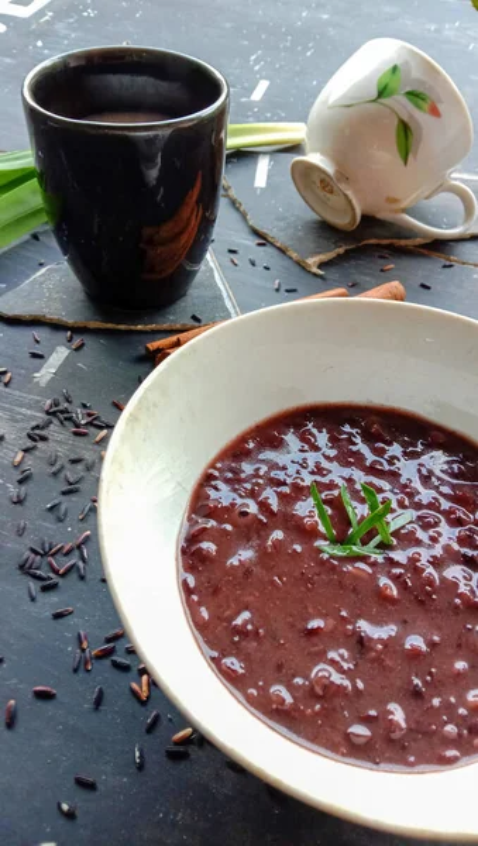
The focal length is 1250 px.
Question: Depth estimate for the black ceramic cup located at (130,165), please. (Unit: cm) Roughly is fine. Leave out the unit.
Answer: 46

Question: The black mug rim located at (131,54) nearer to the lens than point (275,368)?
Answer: no

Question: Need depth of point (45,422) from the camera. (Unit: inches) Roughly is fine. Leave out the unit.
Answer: 18

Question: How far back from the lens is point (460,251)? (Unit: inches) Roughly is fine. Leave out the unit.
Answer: 22

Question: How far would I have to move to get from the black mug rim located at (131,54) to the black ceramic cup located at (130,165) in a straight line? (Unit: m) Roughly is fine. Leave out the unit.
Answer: 0.07

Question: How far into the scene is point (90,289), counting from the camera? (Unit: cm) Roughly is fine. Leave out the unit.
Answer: 51

